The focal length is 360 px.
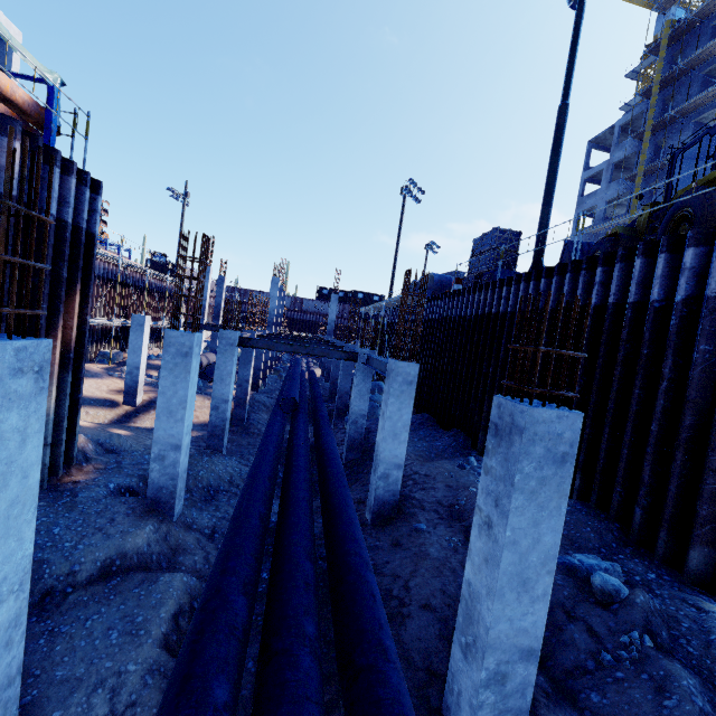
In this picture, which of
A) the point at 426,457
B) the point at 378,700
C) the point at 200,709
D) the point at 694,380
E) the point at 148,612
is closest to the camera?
the point at 200,709

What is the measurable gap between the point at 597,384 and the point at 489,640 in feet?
21.2

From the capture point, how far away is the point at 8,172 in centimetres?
266

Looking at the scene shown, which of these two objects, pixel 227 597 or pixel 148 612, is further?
pixel 148 612

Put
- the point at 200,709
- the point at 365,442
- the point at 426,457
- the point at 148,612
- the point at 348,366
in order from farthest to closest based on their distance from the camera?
the point at 348,366
the point at 365,442
the point at 426,457
the point at 148,612
the point at 200,709

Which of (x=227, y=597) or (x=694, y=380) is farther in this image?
(x=694, y=380)

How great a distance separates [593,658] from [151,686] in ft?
18.4

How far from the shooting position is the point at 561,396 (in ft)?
11.5

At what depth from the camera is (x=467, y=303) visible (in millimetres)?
15219

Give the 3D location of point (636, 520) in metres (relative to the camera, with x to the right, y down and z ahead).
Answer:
(5.24, 3.07, 6.75)

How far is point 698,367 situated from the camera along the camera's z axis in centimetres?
604

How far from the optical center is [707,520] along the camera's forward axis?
222 inches

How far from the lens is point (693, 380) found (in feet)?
20.0

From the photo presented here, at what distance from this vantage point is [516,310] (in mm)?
11734

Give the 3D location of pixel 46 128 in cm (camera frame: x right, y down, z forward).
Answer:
(-663, -489, 762)

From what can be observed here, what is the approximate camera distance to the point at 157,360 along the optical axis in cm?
2589

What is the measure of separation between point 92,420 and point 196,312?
37.4 feet

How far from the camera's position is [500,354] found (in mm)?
12047

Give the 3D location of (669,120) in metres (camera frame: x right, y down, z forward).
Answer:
(27.90, -21.29, 32.06)

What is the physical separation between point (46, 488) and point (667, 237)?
1390cm

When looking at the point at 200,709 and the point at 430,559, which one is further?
the point at 430,559

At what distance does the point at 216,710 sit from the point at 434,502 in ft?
21.9

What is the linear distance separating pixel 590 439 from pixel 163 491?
374 inches
